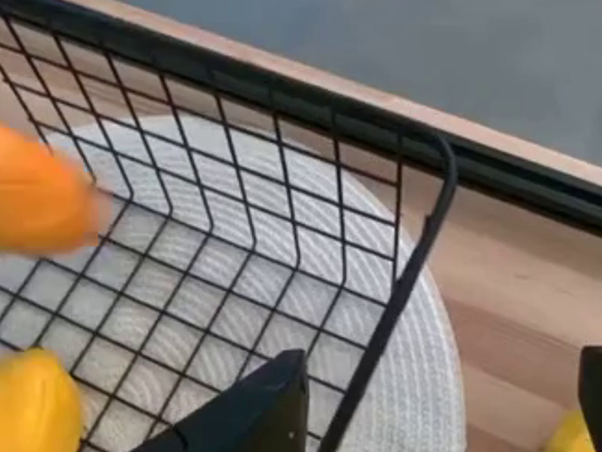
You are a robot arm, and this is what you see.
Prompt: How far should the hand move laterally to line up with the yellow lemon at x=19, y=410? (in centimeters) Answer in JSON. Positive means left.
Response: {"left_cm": 18.1}

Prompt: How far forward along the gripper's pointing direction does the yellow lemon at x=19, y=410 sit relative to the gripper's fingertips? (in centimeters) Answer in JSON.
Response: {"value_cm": 13.7}

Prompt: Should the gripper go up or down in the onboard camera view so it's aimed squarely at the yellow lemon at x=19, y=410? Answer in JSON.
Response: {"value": "down"}

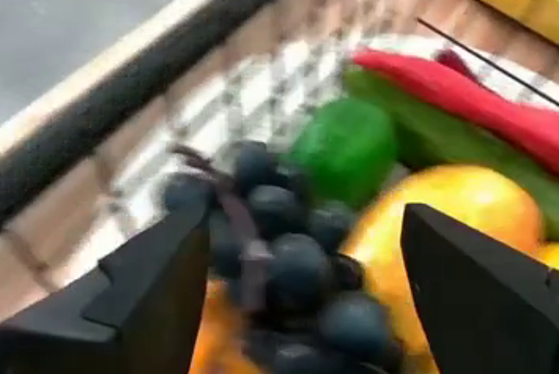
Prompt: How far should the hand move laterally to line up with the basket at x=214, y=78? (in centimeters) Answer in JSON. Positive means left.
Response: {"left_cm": 4.2}

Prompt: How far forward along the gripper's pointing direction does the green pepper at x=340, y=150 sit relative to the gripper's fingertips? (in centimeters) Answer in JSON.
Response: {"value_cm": 11.5}

